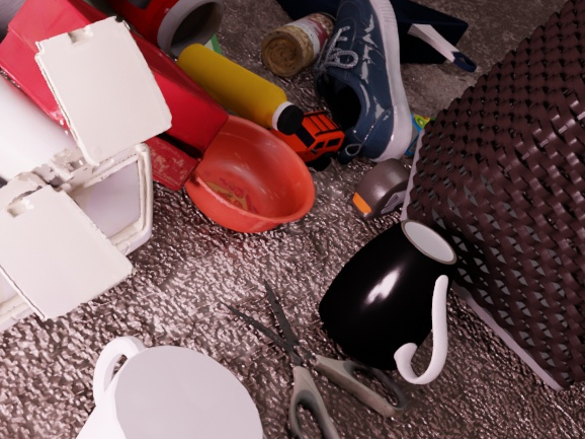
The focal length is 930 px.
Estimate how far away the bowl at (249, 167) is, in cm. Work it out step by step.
Endpoints: (206, 148), (305, 215)
Real size ~ 10.4 cm
Size in the image = sqrt((305 - 206)**2 + (215 - 148)**2) = 120 px
Depth = focal length * real size / size in the image = 930 * 10.4 / 120 = 80.6 cm
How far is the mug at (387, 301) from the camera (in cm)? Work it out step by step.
Endpoints: (408, 219), (408, 383)
Real size ~ 12.8 cm
Size in the image = 383 - 219 = 164 px
Depth = focal length * real size / size in the image = 930 * 12.8 / 164 = 72.6 cm
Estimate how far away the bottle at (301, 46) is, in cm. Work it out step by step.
Endpoints: (264, 66), (332, 19)
Real size ~ 9.5 cm
Size in the image = sqrt((332 - 264)**2 + (66 - 19)**2) = 83 px
Depth = focal length * real size / size in the image = 930 * 9.5 / 83 = 106.4 cm
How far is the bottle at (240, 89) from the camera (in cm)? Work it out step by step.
Endpoints: (177, 57), (301, 125)
Real size ~ 13.6 cm
Size in the image = sqrt((301 - 177)**2 + (125 - 57)**2) = 141 px
Depth = focal length * real size / size in the image = 930 * 13.6 / 141 = 89.7 cm
